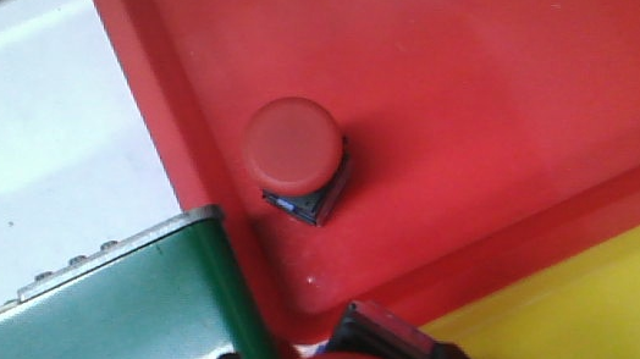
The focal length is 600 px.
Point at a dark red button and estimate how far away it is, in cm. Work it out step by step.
Location: (293, 148)
Opposite edges: (243, 147), (342, 147)
Apparent span = 342 - 243 = 99 px
Actual span ≈ 3.7 cm
Depth = focal length * actual span / apparent span = 600 * 3.7 / 99 = 22.4 cm
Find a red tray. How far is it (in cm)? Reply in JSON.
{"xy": [527, 103], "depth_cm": 30.0}
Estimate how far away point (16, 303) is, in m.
0.228
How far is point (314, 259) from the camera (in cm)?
29.3
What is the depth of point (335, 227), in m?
0.295
